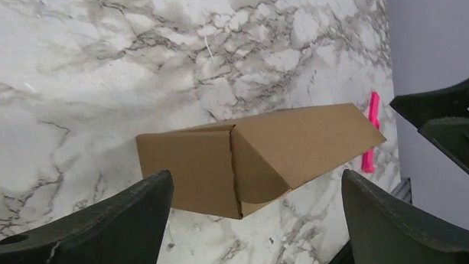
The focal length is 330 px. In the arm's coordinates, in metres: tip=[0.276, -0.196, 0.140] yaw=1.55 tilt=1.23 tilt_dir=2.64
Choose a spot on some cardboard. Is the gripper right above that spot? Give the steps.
Cardboard: pixel (238, 161)
Where the gripper would land: (113, 176)
Error right in the image ≈ 0.020 m
Error up in the image ≈ 0.008 m
Image right, in the arm's axes = (cos(yaw), sin(yaw)) = (cos(1.55), sin(1.55)) = (0.021, 1.000)
Image up, in the arm's axes = (-sin(yaw), cos(yaw)) = (-1.000, 0.021)
Move = error right · image right + error up · image up = 0.020 · (0.021, 1.000) + 0.008 · (-1.000, 0.021) = (-0.008, 0.020) m
Target = tip + move = (0.276, -0.196) + (-0.008, 0.020) = (0.268, -0.176) m
Distance to move = √((-0.008)² + 0.020²) = 0.022 m
Lined up (within 0.02 m)? 0.022 ≥ 0.02, so no
